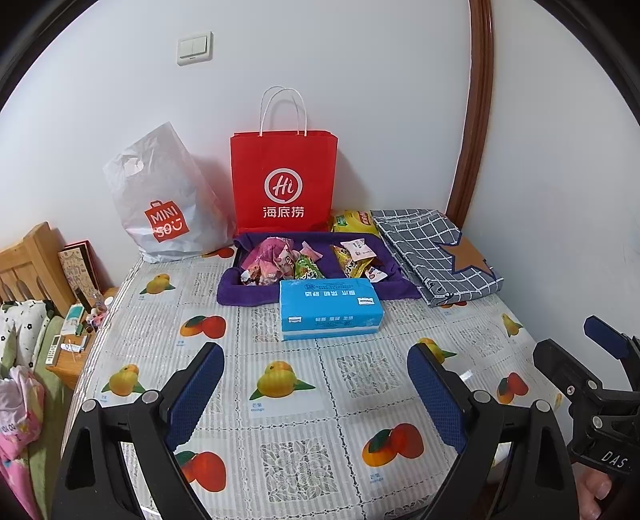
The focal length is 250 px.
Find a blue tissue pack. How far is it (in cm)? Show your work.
Pixel: (330, 308)
Opposite edges: (280, 311), (380, 304)
Apparent size = √((380 - 280)² + (311 - 304)²) = 100 px
Actual size ≈ 15.5 cm
Depth = focal length · actual size / apparent size = 250 · 15.5 / 100 = 38.8 cm
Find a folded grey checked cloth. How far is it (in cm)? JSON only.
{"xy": [432, 252], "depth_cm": 58.2}
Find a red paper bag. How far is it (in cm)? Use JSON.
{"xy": [284, 184], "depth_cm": 52.0}
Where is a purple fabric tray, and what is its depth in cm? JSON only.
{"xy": [236, 290], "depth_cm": 41.7}
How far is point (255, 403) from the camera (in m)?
0.28
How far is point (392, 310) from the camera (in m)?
0.44
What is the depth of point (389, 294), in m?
0.46
